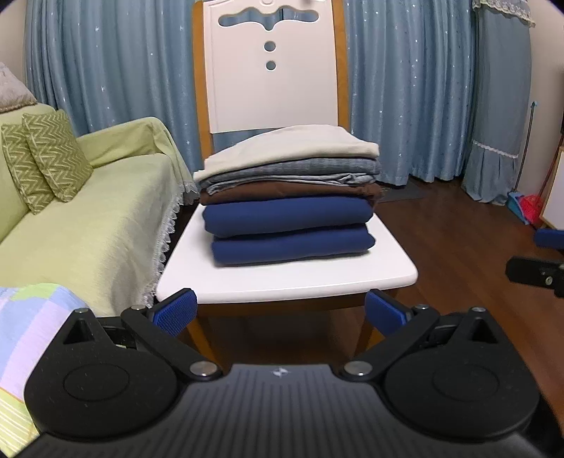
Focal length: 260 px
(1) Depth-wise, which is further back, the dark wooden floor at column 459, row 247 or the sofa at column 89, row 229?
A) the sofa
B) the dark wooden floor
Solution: B) the dark wooden floor
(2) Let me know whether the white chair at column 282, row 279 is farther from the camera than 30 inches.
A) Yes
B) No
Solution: B) No
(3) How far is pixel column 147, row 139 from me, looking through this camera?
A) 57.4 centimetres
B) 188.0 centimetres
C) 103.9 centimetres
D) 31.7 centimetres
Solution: C) 103.9 centimetres
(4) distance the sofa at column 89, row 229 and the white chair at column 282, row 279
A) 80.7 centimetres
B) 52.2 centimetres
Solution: B) 52.2 centimetres
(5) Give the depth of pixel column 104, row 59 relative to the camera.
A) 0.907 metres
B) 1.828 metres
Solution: A) 0.907 metres
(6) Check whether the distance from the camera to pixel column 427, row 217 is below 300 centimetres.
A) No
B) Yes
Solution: B) Yes
